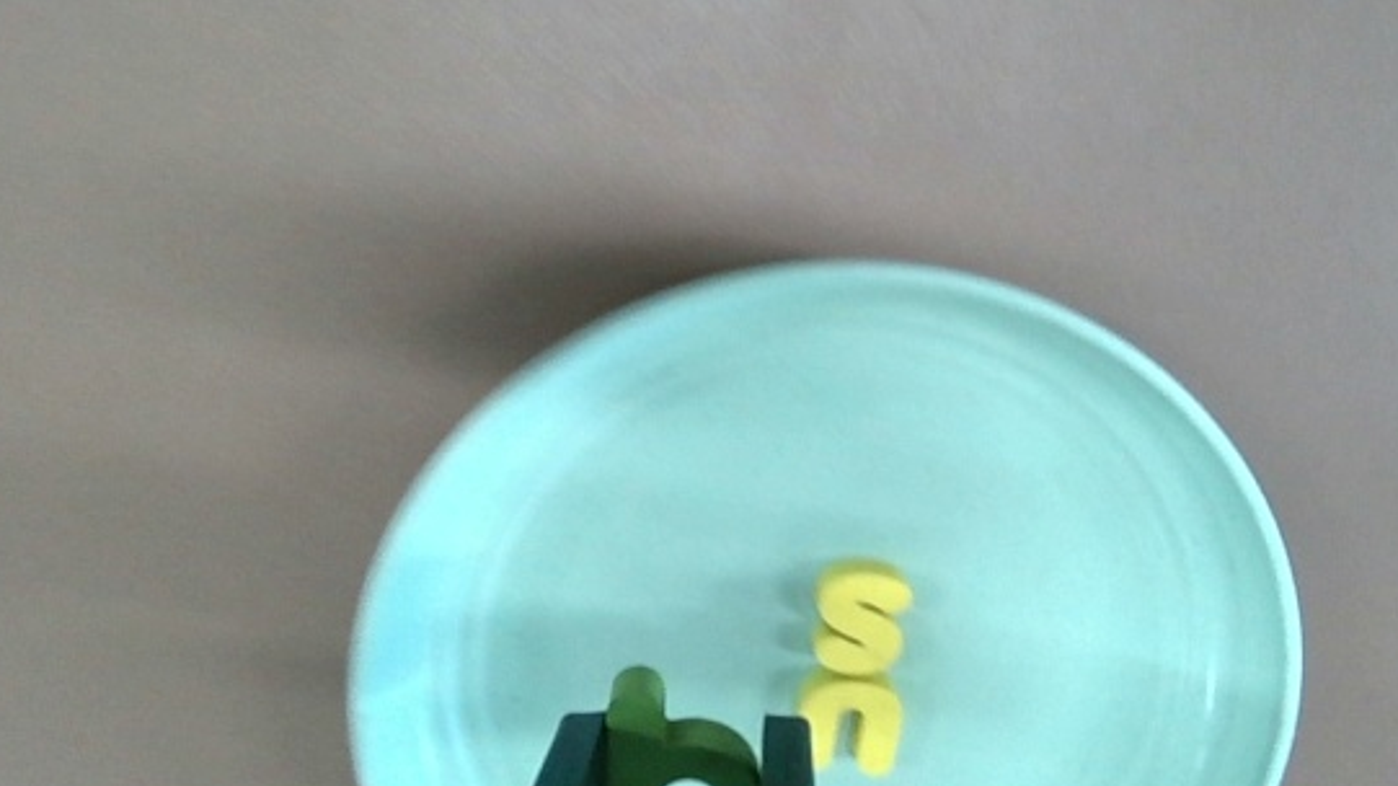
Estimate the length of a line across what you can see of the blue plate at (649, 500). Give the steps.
Actual span ≈ 18.8 cm
Edges: (385, 539), (1298, 631)
Apparent span = sqrt((1298 - 385)^2 + (631 - 539)^2) = 918 px
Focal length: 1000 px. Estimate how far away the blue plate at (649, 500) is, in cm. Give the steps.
Depth = focal length * actual span / apparent span = 1000 * 18.8 / 918 = 20.5 cm
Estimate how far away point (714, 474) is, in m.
0.21
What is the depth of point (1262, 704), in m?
0.22
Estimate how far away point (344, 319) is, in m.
0.21
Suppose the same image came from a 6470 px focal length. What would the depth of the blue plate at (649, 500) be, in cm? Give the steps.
Depth = focal length * actual span / apparent span = 6470 * 18.8 / 918 = 132.5 cm
